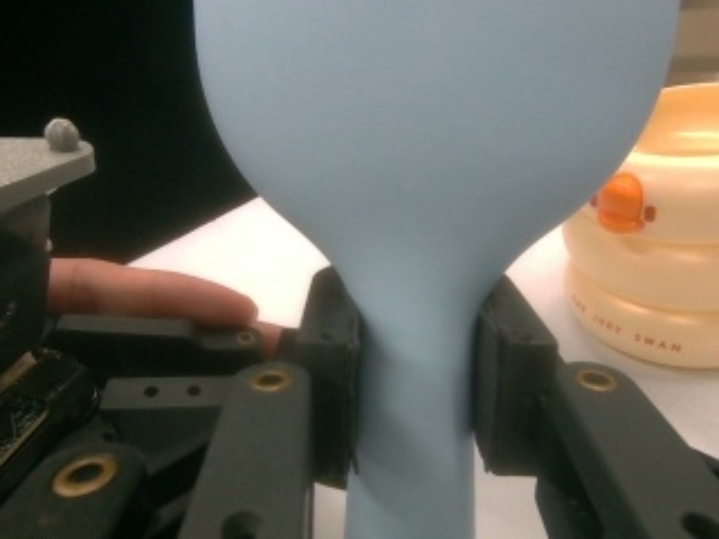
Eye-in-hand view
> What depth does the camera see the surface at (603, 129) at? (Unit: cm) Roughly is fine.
About 7 cm
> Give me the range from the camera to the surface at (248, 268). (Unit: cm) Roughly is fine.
About 39 cm
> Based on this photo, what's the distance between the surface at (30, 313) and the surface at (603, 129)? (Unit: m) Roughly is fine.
About 0.13 m
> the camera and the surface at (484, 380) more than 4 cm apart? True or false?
True
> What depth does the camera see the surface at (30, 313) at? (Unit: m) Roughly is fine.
About 0.12 m
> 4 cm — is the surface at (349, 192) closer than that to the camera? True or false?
False
